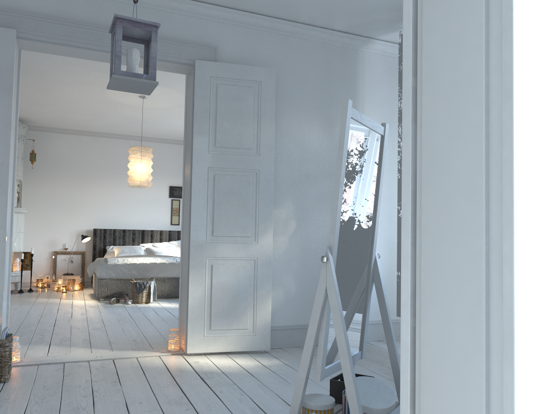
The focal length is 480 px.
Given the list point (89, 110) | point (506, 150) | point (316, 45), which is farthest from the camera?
point (89, 110)

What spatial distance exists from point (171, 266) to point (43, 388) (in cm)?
429

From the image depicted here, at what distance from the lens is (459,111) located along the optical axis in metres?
1.14

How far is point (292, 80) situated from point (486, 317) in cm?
351

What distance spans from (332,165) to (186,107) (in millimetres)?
1401

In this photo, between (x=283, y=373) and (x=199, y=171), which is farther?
(x=199, y=171)

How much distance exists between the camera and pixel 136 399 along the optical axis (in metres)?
2.71

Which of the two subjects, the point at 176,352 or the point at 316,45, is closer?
the point at 176,352

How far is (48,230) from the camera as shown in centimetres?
850

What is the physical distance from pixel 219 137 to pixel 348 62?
1522 millimetres

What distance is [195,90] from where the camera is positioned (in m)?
3.82

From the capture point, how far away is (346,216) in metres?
2.02

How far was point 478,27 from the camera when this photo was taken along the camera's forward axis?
3.60ft

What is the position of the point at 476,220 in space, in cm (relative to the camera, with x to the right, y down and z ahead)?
(45, 1, 108)

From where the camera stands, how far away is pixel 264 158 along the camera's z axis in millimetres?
3934

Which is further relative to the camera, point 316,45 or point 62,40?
point 316,45

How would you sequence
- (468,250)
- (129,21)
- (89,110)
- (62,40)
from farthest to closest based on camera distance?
(89,110)
(62,40)
(129,21)
(468,250)

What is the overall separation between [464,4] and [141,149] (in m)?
5.65

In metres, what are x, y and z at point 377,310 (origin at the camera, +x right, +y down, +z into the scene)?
(0.96, 0.89, 4.50)

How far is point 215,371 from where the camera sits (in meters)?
3.31

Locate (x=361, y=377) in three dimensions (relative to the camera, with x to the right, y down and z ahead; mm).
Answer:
(373, 700, 2074)

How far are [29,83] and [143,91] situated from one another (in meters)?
4.31

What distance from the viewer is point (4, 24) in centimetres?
335
